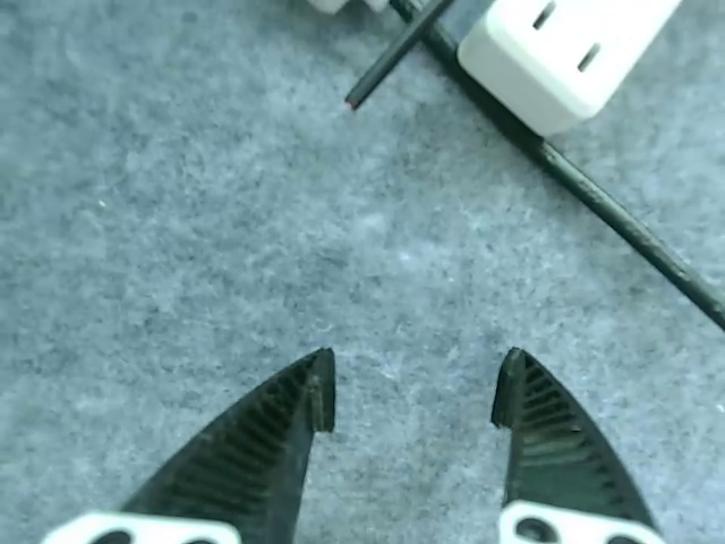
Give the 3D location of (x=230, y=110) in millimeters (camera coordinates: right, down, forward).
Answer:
(-43, -48, 150)

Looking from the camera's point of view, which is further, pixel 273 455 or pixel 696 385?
pixel 696 385

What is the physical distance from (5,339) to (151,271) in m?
0.05

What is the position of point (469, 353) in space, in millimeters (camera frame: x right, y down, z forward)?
(29, 25, 159)

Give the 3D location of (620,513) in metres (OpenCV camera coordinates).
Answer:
(0.039, 0.038, 0.081)

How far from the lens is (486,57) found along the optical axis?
0.438 feet

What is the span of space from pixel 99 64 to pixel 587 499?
6.40 inches

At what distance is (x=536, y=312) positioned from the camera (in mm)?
159

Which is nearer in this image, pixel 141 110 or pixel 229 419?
pixel 229 419

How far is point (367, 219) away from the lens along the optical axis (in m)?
0.15

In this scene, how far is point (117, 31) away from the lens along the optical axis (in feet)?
0.48

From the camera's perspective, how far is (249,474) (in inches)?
3.40

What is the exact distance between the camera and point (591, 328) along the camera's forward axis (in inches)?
6.31

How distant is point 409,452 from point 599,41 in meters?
0.13

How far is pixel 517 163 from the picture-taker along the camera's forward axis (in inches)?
6.13

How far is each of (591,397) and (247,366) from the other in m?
0.11

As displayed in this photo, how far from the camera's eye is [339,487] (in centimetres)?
15.9

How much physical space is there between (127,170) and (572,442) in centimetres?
13.6

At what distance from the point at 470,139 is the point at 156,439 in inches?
5.13

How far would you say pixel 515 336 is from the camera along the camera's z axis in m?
0.16
